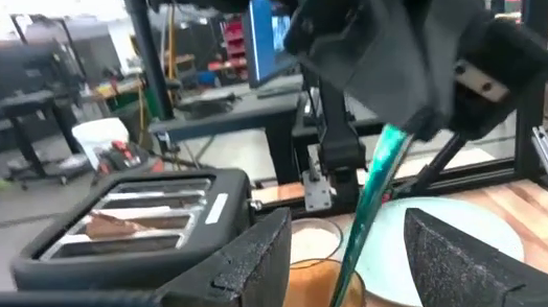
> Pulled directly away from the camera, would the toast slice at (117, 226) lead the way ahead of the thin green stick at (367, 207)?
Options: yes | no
yes
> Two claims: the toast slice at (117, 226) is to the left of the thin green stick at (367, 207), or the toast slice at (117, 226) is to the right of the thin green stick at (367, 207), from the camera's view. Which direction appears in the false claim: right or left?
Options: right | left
right
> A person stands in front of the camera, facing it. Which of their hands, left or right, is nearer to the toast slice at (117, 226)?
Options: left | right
right
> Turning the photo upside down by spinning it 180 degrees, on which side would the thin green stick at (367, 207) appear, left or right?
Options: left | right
left
